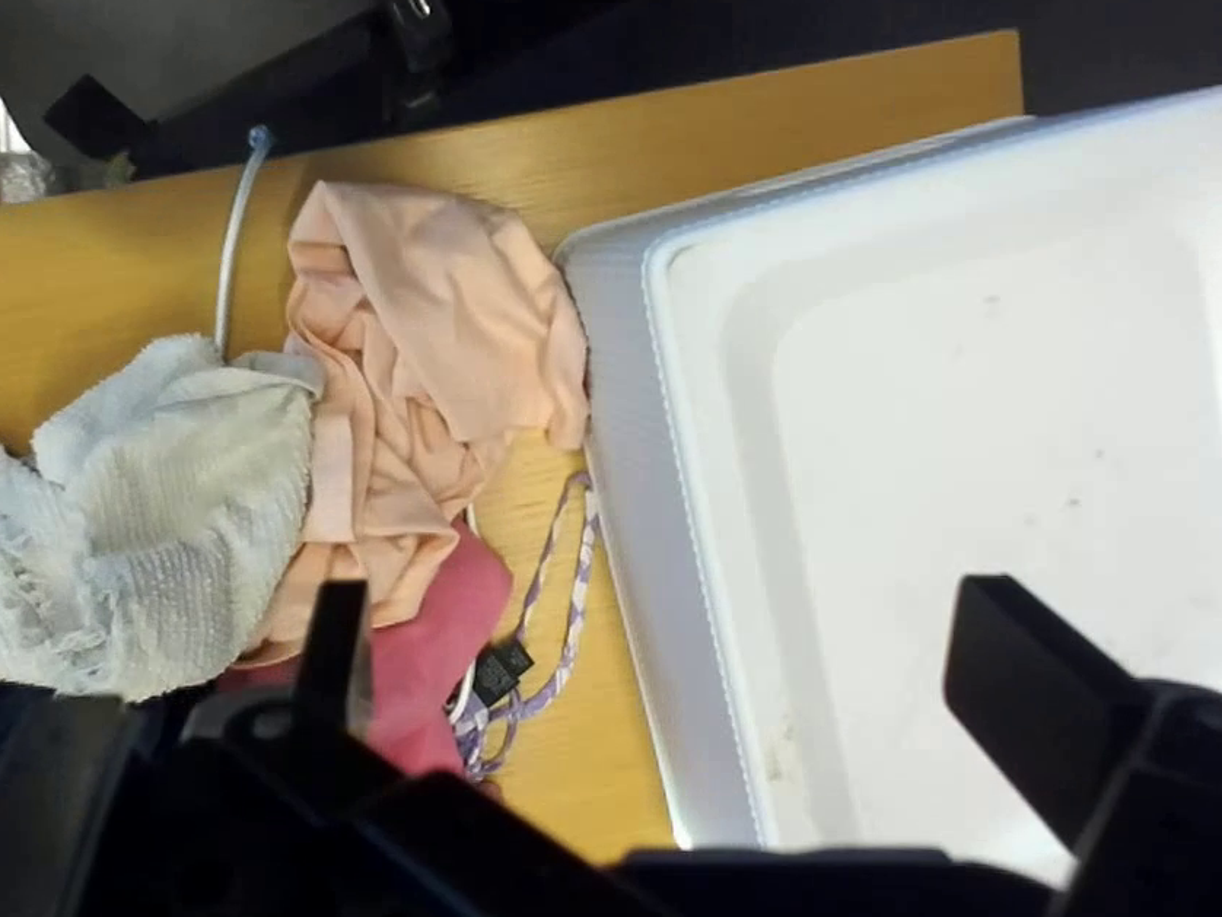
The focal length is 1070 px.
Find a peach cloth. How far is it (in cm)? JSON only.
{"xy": [433, 317], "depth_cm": 52.0}
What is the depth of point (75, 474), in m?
0.485
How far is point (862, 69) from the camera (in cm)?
57.5
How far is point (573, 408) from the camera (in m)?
0.559
